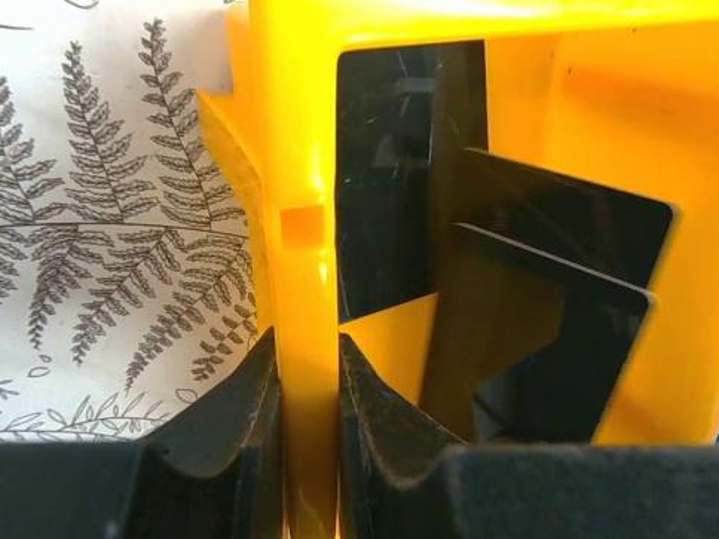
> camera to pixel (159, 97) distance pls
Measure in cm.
14.3 cm.
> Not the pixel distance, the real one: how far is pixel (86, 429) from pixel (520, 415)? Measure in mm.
128 mm.
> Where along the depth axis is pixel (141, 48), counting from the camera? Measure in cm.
13.6 cm.
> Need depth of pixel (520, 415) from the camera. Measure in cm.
17.4 cm.
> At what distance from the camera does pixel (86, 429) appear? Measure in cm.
16.7 cm.
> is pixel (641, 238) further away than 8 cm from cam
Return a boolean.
True
